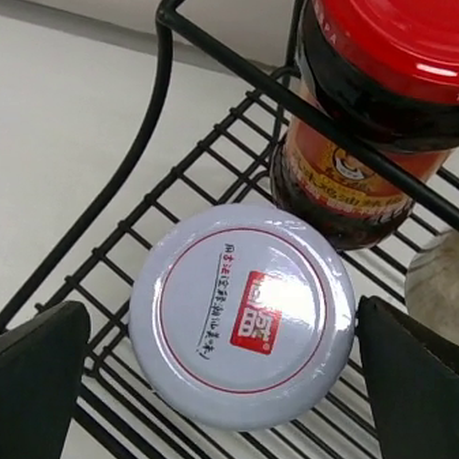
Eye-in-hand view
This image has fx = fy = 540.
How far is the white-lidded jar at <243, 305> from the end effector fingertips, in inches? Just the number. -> 0.3
